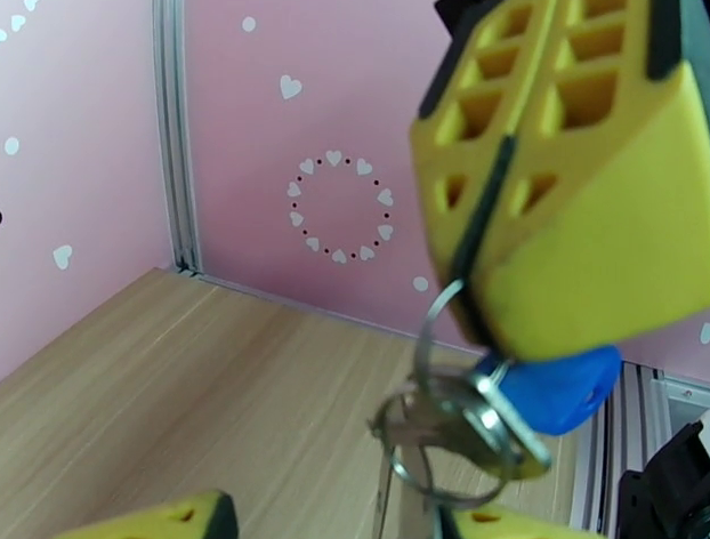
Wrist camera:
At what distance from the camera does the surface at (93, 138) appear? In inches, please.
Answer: 23.5 in.
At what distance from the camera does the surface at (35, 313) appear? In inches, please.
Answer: 21.8 in.
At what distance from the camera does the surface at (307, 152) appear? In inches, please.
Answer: 26.4 in.
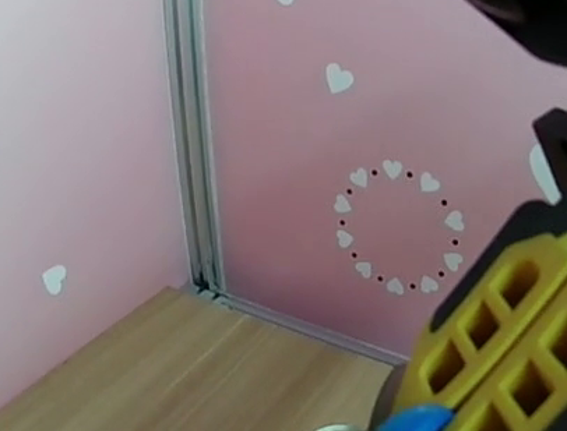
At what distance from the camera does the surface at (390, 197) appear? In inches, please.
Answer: 26.5 in.
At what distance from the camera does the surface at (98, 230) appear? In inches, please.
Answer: 27.7 in.
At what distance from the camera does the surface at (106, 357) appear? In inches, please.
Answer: 26.9 in.
